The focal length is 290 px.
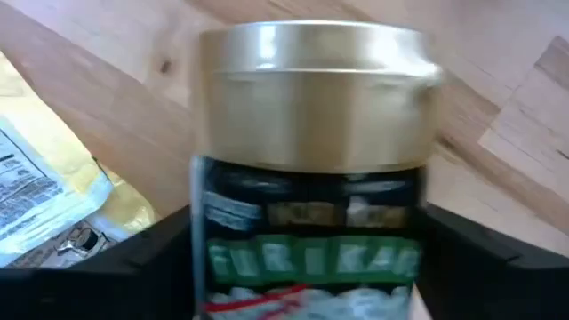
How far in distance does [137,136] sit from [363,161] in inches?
3.44

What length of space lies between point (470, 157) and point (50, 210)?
146 mm

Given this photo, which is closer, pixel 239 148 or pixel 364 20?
pixel 239 148

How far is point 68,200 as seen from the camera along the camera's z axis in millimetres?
93

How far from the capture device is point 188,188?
0.370ft

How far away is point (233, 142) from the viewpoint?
6.3 cm

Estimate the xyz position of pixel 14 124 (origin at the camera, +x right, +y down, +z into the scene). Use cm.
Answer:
(-8.9, -1.1, 9.5)

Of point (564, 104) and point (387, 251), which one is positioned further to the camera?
point (564, 104)

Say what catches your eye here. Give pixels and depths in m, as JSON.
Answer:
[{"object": "jar", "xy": [311, 178], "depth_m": 0.059}]

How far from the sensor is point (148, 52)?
0.102 meters

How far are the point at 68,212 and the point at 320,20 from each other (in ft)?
0.343

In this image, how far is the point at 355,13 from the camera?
0.323 feet

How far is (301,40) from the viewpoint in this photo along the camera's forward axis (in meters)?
0.056

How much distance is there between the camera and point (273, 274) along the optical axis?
0.205 feet

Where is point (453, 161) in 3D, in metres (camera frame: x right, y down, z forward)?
(0.065, 0.001, 0.109)

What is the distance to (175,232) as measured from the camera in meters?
0.073

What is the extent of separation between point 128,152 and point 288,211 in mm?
79

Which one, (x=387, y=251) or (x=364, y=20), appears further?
(x=364, y=20)
